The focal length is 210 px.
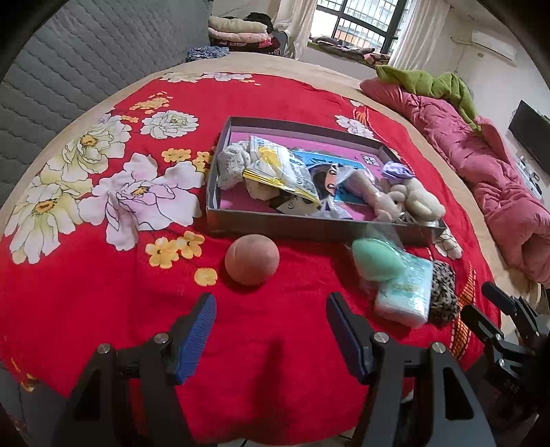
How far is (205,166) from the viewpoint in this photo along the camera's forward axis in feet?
0.794

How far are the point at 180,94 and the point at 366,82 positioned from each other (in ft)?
3.273

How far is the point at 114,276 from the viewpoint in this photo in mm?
143

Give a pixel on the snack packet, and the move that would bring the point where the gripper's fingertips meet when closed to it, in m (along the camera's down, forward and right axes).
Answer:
(280, 172), offset (-0.097, 0.057, 0.008)

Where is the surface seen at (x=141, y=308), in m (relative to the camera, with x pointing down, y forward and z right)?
(0.053, 0.135, -0.102)

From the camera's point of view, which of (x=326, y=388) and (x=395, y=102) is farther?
(x=395, y=102)

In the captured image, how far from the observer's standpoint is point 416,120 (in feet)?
2.357

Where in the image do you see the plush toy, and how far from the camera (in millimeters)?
(418,201), 192 millimeters

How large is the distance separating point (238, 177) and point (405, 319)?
8.16 inches

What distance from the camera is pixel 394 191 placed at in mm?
225

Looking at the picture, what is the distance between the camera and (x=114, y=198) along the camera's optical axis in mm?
172

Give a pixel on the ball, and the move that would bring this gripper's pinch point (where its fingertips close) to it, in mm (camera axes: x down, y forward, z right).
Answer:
(252, 260), offset (-21, 21, -15)

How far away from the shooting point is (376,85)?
0.780m

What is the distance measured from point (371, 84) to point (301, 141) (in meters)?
0.939

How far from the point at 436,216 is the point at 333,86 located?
3.042 feet

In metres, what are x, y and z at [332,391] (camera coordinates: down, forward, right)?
(0.118, 0.130, 0.047)

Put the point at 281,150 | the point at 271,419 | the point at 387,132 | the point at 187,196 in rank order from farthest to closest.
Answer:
the point at 387,132 > the point at 281,150 > the point at 187,196 > the point at 271,419

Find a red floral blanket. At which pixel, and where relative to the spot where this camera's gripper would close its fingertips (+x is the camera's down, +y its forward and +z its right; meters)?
(103, 309), offset (0.022, -0.006, -0.138)

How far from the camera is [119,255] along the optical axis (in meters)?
0.155

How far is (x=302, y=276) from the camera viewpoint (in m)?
0.183

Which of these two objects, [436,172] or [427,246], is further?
[436,172]
